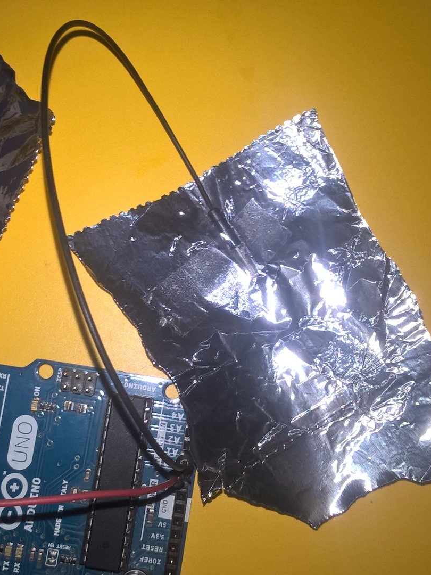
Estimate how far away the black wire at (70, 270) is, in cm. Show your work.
Edges: (41, 73), (187, 467)
Actual size ≈ 8.4 cm
Size in pixels = √((187 − 41)² + (467 − 73)²) = 420 px
Focal length ≈ 810 px
Distance = focal length × actual size ÷ size in pixels = 810 × 8.4 ÷ 420 = 16.2 cm
